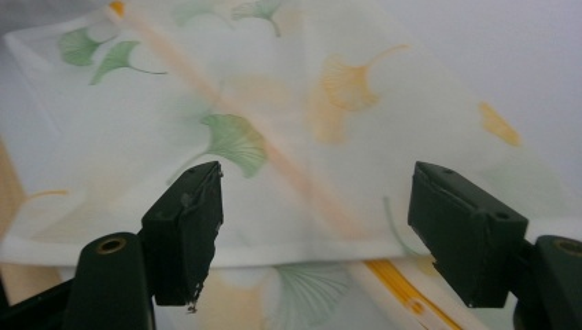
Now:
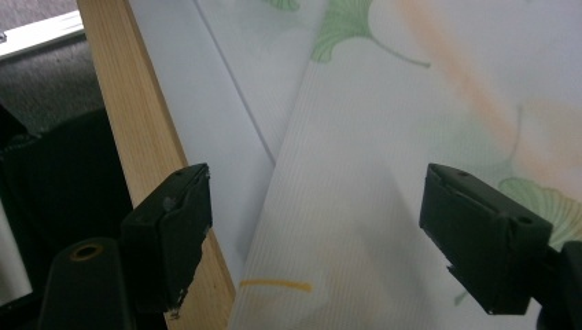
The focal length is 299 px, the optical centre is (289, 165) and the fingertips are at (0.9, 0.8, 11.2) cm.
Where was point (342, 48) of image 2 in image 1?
[109, 76]
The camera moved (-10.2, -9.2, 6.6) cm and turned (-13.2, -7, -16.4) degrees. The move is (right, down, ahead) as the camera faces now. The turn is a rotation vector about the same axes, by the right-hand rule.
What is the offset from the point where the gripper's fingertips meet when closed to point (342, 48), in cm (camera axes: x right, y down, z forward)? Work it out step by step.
Same point in image 1: (109, 76)
Lens distortion: small
Without the rotation = (109, 76) rotated by (13.2, 7, 16.4) degrees = (181, -44)
Parallax in x = 181 − 342 = -161 px
Pixels from centre = 181 − 289 = -108 px
Depth = (focal length × move right − pixels from centre × move ahead) / parallax = (299 × (-10.2) − (-108) × 6.6) / (-161) = (-3049.8 − (-712.8)) / (-161) = -2337 / (-161) = 14.5 cm
Right of the camera = (x − centre x) × depth / focal length = (342 − 289) × 14.5 / 299 = 2.6 cm
Down from the camera = (y − centre y) × depth / focal length = (48 − 165) × 14.5 / 299 = -5.7 cm
From the fingertips = (right, down, depth) − fingertips = (2.6, -5.7, 14.5) − (0.9, 0.8, 11.2) = (1.7, -6.5, 3.3) cm
Between the fingers? no
